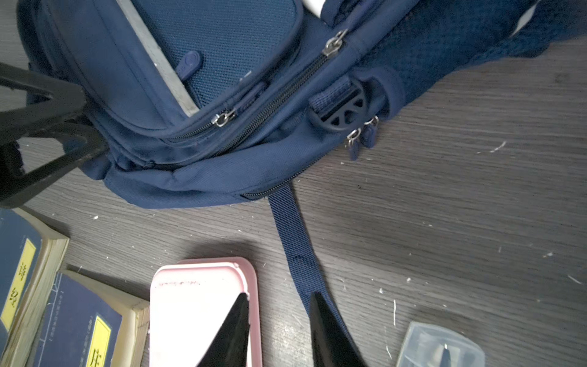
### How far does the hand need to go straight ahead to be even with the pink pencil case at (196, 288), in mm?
47

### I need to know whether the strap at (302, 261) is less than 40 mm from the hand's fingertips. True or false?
False

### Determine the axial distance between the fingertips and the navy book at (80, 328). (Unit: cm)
5.9

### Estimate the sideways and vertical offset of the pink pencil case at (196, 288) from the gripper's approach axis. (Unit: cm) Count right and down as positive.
(-7.0, 5.2)

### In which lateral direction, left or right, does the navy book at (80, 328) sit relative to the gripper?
left

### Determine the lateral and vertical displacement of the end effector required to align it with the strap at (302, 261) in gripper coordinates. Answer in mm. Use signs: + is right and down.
(14, 43)

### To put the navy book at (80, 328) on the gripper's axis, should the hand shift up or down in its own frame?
down

